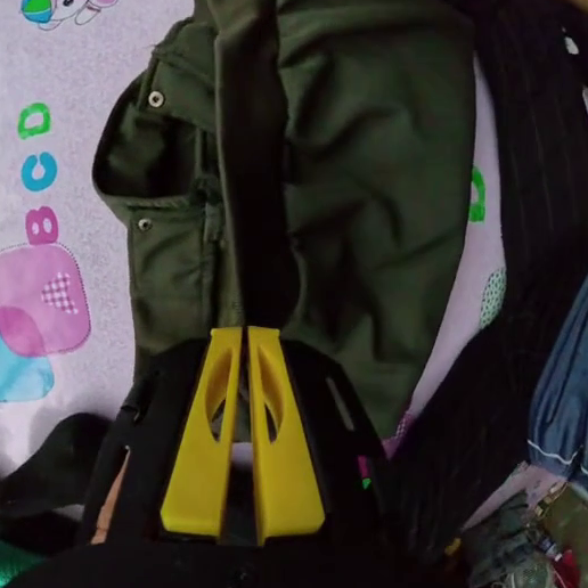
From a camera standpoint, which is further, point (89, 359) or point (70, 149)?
point (89, 359)

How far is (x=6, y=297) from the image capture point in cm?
27.8

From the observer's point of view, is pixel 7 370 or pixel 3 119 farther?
pixel 7 370

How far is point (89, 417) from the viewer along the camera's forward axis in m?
0.330

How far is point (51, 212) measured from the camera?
28.0 centimetres

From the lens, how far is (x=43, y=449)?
28.7 cm

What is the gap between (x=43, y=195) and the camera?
0.272m

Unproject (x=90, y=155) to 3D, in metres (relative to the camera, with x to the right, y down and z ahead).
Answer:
(-0.209, -0.157, 0.281)

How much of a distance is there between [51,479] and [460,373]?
61.5 cm

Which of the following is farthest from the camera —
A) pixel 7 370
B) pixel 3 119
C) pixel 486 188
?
pixel 486 188

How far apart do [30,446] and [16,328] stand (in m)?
0.194

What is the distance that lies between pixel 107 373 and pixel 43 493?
18.4 cm

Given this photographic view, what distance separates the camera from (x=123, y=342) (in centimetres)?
34.1

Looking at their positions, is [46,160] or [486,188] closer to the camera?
[46,160]

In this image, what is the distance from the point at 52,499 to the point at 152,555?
0.405 meters

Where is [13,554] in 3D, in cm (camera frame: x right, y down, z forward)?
(-39.2, 37.1, 23.2)

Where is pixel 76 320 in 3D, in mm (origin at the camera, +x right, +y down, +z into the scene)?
(-253, 26, 316)

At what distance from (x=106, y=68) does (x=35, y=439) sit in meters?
0.497

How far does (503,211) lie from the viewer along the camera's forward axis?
45.7cm

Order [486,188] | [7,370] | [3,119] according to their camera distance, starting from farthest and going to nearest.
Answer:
1. [486,188]
2. [7,370]
3. [3,119]

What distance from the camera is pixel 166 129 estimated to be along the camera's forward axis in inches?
10.66

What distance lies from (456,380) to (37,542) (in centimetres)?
73.0

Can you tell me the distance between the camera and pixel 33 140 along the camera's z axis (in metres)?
0.253
